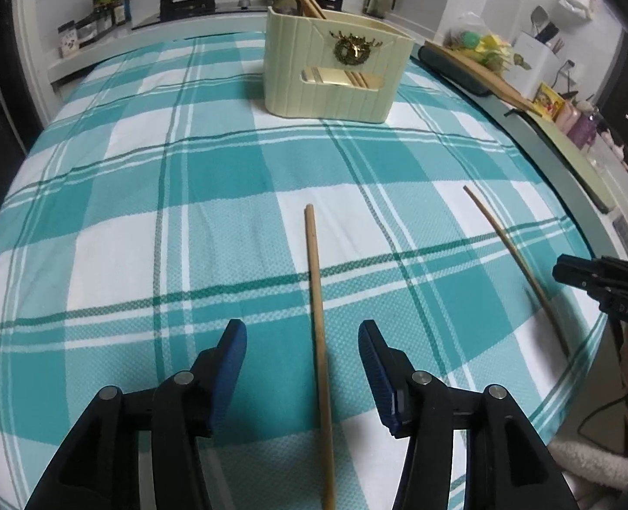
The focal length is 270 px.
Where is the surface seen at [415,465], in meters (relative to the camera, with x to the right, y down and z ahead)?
(0.025, 0.049, 0.045)

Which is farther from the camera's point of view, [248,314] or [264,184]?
[264,184]

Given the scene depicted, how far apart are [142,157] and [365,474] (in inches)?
12.56

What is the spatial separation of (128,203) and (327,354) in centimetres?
19.8

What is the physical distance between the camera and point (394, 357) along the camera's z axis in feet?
0.297

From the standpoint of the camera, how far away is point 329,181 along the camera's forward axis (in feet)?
0.757

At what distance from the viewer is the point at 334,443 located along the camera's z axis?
12.4cm

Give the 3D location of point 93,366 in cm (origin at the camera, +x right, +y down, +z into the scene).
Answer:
(-14.0, 7.2, 11.6)

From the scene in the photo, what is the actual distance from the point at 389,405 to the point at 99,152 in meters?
0.341

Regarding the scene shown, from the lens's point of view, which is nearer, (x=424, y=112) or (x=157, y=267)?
(x=157, y=267)

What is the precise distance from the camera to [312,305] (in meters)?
0.169

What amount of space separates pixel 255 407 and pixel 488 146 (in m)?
0.479

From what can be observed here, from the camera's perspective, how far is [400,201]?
0.773 feet

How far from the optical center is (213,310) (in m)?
0.155

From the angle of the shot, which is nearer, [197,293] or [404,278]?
[197,293]

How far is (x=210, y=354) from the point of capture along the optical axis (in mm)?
88

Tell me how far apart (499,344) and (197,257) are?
0.244m

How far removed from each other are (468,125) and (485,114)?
0.155m

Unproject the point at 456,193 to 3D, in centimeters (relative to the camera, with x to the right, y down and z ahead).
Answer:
(15.8, -6.8, 26.2)

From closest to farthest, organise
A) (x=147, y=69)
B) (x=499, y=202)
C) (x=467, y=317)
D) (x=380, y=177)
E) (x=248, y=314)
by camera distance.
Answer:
(x=248, y=314), (x=467, y=317), (x=380, y=177), (x=499, y=202), (x=147, y=69)

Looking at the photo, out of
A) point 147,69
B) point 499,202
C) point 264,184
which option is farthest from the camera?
point 147,69

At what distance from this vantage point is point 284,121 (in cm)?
27.4

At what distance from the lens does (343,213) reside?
214 mm
